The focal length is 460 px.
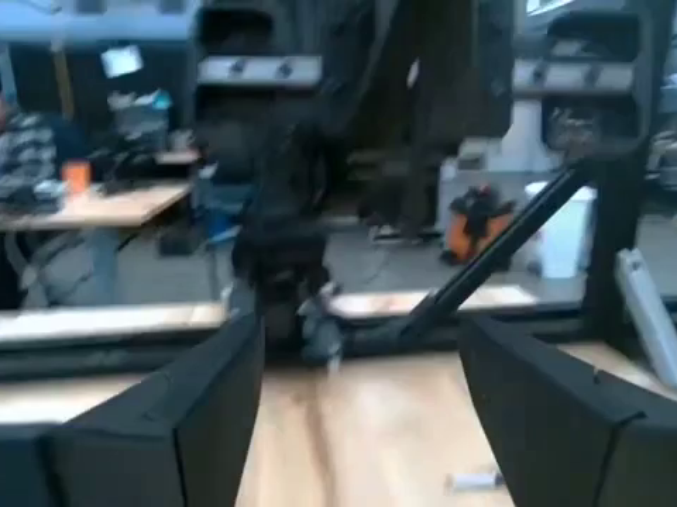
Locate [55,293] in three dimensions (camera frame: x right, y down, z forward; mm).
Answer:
(-1356, 192, 2134)

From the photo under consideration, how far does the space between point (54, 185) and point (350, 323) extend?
68.37 inches

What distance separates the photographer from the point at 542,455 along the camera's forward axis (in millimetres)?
75

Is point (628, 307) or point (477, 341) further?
point (628, 307)

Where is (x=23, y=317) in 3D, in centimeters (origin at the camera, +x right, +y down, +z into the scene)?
(-39.0, 7.9, 54.8)

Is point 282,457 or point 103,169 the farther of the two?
point 103,169

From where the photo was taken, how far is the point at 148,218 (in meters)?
1.58

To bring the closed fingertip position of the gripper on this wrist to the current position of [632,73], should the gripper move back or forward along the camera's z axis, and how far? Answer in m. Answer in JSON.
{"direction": "forward", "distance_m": 0.077}

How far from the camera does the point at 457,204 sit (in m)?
3.29

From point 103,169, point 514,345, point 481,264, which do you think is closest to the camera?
point 514,345

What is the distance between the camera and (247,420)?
9.0cm

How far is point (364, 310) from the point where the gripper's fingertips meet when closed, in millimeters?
456

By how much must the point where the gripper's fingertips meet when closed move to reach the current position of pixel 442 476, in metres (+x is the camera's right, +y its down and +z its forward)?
(0.065, 0.136, 0.209)

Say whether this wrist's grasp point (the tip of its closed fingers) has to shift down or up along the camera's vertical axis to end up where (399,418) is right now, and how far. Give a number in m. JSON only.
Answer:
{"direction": "down", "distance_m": 0.118}

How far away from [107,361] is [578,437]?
0.47 meters

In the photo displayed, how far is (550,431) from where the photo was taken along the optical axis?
0.07 m

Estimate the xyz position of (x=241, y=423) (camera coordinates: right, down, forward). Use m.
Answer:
(-0.018, 0.032, 0.086)

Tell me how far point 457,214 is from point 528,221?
290.0 cm

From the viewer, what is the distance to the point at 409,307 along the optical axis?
57.4 centimetres

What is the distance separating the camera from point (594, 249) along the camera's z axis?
0.50 m

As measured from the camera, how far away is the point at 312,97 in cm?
18.1

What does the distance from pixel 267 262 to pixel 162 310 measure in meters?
0.22

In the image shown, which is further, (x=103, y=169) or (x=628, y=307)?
(x=103, y=169)

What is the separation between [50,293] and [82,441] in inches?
97.05

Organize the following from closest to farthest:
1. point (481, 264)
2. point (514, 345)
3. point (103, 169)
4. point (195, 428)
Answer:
point (195, 428)
point (514, 345)
point (481, 264)
point (103, 169)

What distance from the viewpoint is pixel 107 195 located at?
187.9 centimetres
